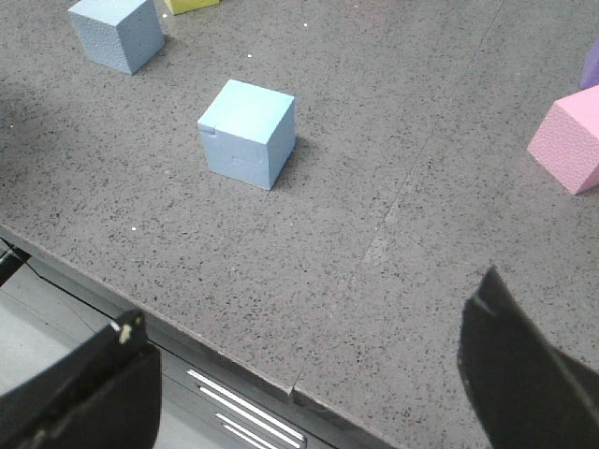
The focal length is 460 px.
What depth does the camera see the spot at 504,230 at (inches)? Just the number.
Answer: 15.0
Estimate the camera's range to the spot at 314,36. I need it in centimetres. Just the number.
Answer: 53.3
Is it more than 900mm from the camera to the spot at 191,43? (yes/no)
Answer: No
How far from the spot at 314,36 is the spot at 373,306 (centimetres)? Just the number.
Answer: 33.5
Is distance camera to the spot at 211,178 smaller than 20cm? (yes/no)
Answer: No
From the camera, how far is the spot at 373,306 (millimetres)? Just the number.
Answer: 343
